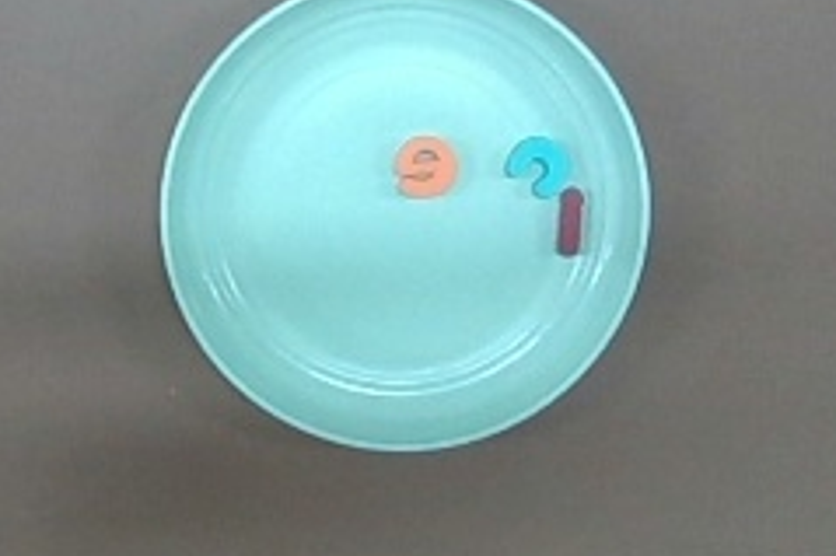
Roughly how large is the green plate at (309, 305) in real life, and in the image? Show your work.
Actual span ≈ 19.7 cm
Edges: (232, 382), (576, 39)
Span in the image = sqrt((576 - 232)^2 + (382 - 39)^2) = 486 px
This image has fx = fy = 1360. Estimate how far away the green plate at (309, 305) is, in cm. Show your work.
Distance from the camera = focal length * actual span / span in the image = 1360 * 19.7 / 486 = 55.1 cm
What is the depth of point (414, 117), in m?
0.561
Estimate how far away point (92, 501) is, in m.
0.591
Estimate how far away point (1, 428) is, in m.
0.586
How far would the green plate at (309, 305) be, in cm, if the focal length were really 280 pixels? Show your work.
Distance from the camera = focal length * actual span / span in the image = 280 * 19.7 / 486 = 11.3 cm
